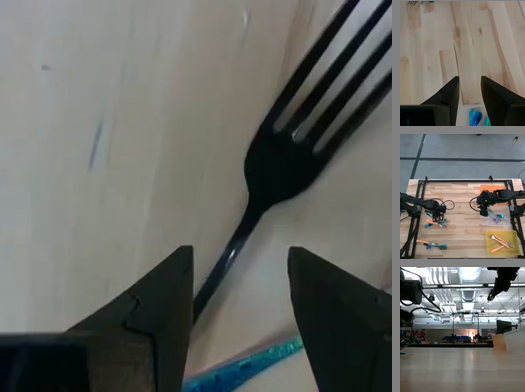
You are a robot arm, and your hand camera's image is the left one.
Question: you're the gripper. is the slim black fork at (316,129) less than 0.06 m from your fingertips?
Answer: yes

